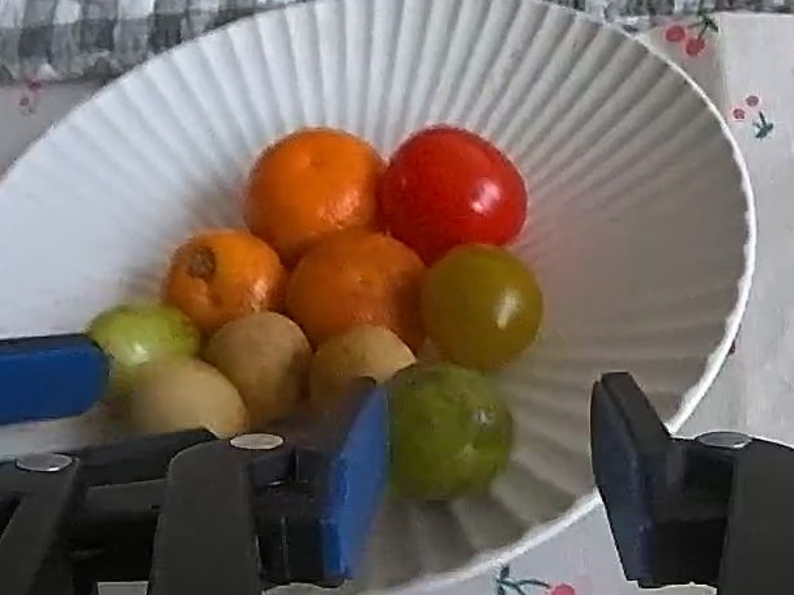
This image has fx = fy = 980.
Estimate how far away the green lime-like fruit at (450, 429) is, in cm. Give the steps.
Real span ~ 2.8 cm
Endpoints: (449, 362), (453, 499)
Span in the image = sqrt((453 - 449)**2 + (499 - 362)**2) = 137 px
Distance from the camera = focal length * real span / span in the image = 980 * 2.8 / 137 = 20.0 cm
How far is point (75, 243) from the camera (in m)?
0.271
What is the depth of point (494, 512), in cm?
17.9
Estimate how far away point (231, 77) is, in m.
0.317
